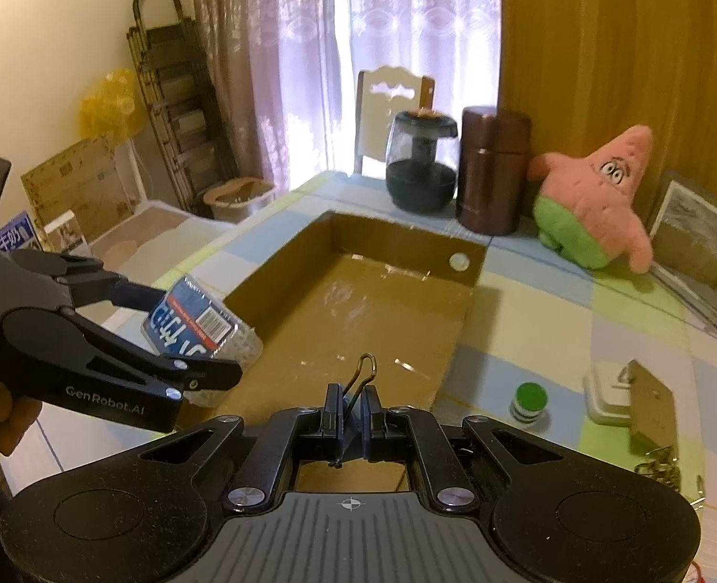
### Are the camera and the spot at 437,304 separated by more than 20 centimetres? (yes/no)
yes

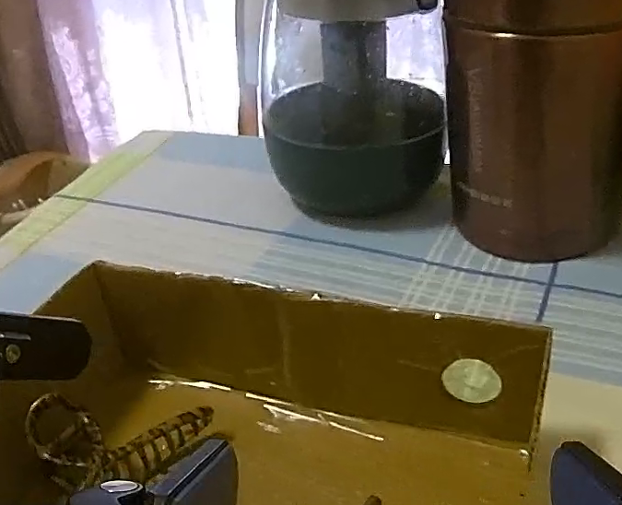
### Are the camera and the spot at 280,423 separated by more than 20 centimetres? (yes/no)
yes

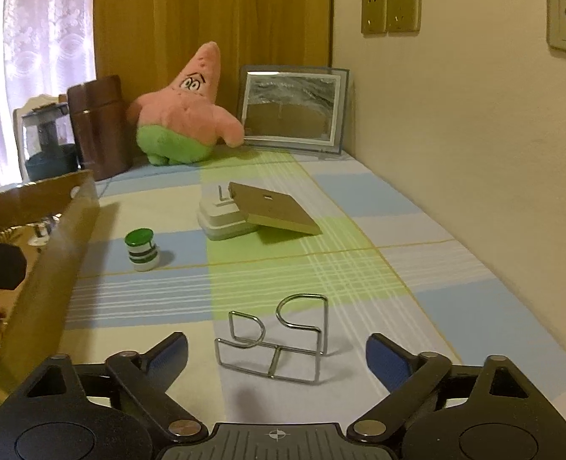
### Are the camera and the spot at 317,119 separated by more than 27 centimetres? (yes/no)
yes

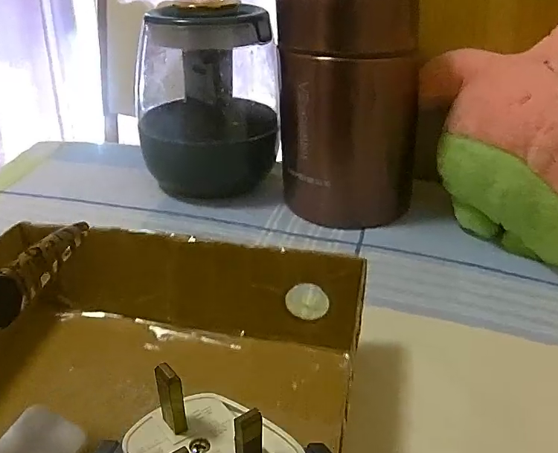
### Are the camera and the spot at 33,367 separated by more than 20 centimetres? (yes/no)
yes

